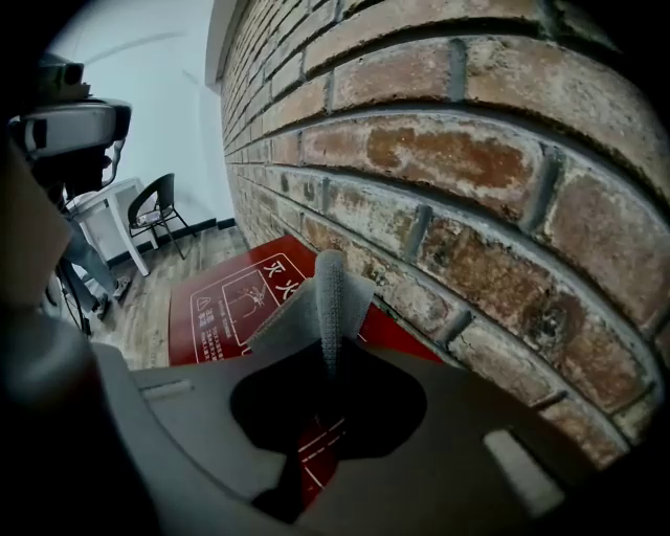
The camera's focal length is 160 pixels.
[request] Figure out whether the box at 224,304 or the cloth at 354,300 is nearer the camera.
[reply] The cloth.
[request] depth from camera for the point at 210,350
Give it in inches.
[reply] 4.0 inches.
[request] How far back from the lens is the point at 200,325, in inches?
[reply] 4.7 inches.
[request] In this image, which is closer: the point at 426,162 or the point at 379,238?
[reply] The point at 426,162.
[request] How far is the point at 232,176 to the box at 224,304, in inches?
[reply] 42.8 inches.
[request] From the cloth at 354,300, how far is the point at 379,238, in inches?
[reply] 2.5 inches.
